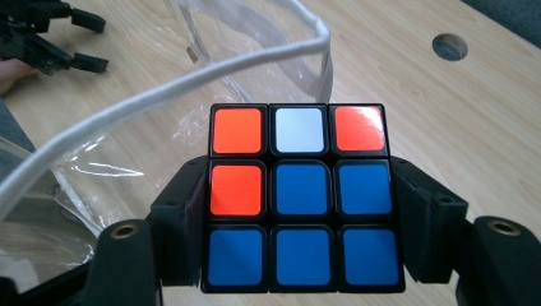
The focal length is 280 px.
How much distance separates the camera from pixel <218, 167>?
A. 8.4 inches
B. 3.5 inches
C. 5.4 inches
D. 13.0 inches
B
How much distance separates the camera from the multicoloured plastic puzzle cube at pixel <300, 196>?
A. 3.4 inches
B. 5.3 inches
A
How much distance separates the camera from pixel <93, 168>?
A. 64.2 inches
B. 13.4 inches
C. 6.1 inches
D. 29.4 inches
B
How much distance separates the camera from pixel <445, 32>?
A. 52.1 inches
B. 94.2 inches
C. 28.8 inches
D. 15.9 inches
D
